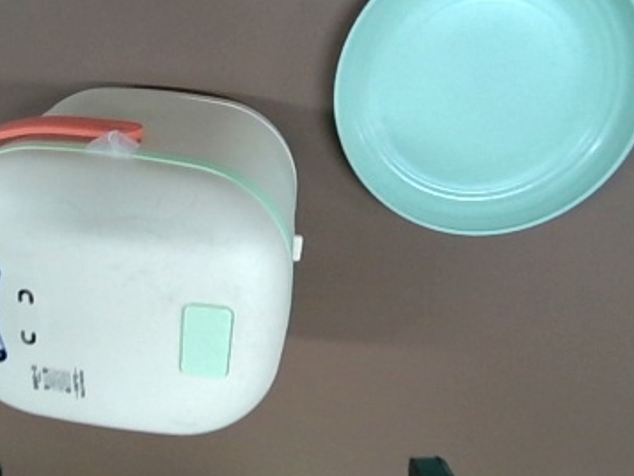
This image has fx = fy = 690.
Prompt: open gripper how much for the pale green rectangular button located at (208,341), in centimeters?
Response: I'd put it at 2.6 centimeters.

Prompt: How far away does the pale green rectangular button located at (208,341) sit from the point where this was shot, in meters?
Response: Roughly 0.352 meters.

